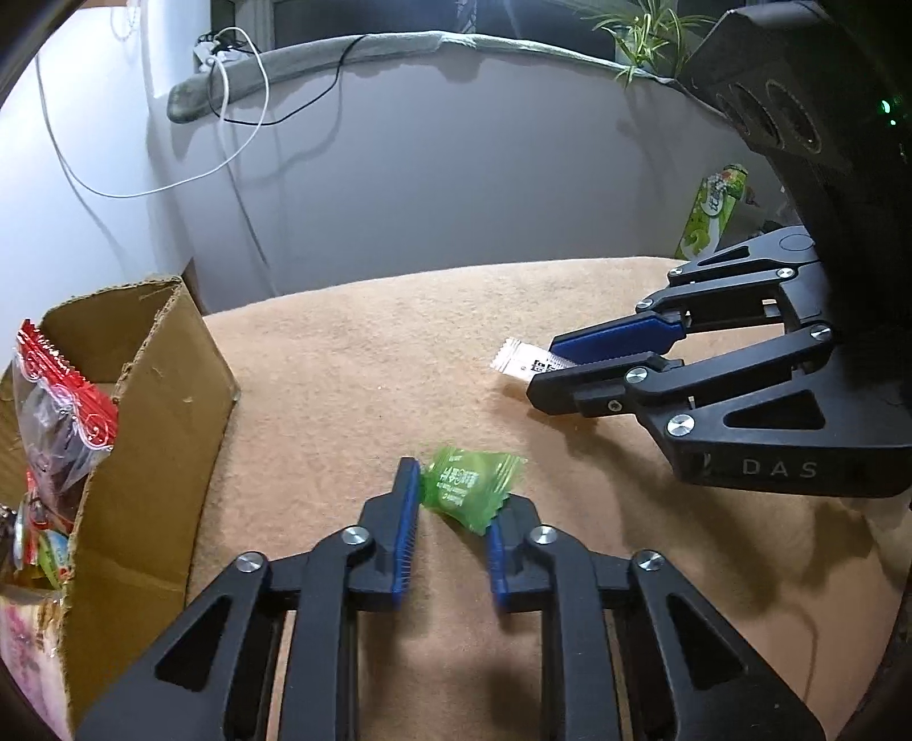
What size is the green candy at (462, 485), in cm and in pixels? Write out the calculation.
Physical span: about 2.4 cm
Opposite edges: (446, 516), (482, 451)
Span in pixels = sqrt((482 - 446)^2 + (516 - 451)^2) = 74 px
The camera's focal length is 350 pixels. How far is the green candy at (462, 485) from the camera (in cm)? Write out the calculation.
Distance from the camera = focal length * physical span / span in pixels = 350 * 2.4 / 74 = 11.4 cm
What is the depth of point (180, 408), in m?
0.097
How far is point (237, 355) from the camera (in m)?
0.159
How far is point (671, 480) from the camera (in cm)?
12.4
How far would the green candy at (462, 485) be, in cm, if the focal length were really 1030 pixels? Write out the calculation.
Distance from the camera = focal length * physical span / span in pixels = 1030 * 2.4 / 74 = 33.4 cm
